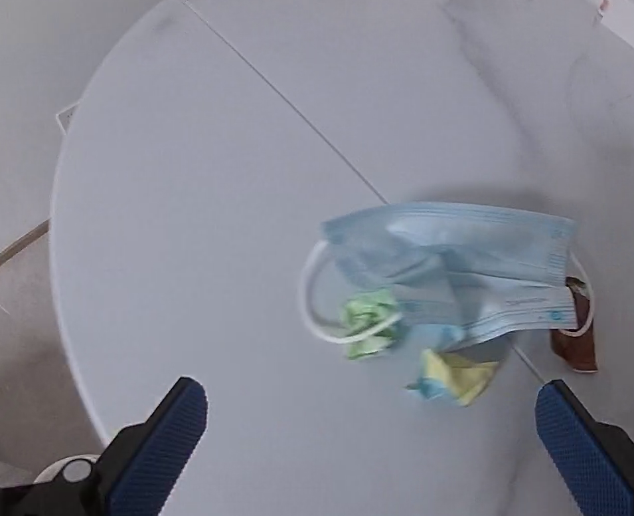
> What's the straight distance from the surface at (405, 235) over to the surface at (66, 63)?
around 106.1 centimeters
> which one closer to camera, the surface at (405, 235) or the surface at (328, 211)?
the surface at (405, 235)
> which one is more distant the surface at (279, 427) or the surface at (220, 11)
the surface at (220, 11)
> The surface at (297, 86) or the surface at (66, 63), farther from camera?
the surface at (66, 63)
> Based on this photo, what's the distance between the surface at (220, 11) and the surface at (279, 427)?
around 48.5 centimeters
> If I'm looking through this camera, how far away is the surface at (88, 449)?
around 85.5 centimeters
